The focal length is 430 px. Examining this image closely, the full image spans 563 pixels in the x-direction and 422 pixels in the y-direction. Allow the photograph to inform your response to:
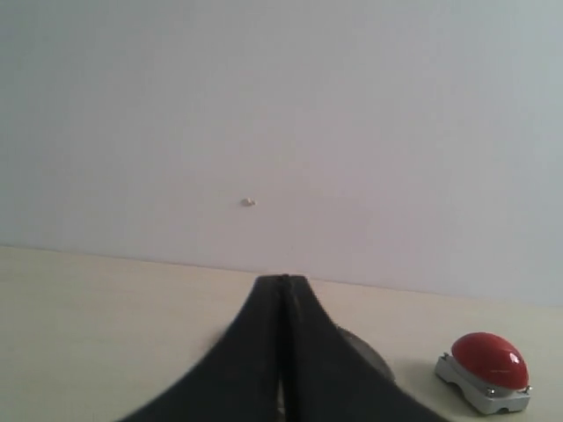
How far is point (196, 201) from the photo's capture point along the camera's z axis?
700mm

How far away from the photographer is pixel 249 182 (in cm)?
70.6

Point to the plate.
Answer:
(369,355)

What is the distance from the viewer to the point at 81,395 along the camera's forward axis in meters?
0.413

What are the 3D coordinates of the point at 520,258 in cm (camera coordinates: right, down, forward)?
(46.4, 12.9, 84.5)

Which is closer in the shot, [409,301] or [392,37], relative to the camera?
[392,37]

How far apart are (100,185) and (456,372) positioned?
21.74 inches

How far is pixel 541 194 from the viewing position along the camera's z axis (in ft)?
2.660

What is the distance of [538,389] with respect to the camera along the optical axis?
1.915 feet

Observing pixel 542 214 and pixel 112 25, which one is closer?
pixel 112 25

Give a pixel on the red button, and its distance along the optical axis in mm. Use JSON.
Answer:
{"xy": [490, 360], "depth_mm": 495}

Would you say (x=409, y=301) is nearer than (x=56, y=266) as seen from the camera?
No

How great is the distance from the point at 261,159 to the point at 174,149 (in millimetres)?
137

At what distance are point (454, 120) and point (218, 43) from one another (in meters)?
0.410

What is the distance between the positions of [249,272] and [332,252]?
15.3 centimetres

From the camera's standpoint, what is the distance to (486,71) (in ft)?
2.369

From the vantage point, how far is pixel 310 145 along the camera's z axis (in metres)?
0.706

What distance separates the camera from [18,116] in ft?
2.032

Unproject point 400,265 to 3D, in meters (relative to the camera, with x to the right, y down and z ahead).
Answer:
(0.224, 0.138, 0.805)
